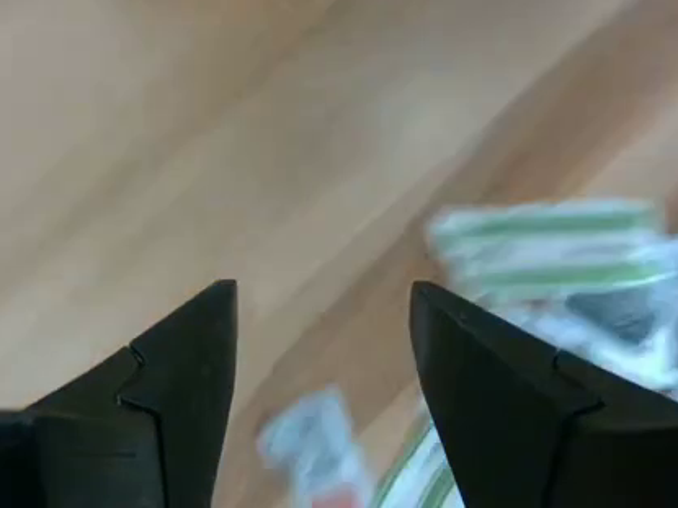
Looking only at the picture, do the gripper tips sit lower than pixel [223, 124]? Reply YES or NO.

YES

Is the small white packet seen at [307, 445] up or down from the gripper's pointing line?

down

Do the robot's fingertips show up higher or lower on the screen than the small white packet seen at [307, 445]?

higher

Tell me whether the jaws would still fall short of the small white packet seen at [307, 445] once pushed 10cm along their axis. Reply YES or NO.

NO

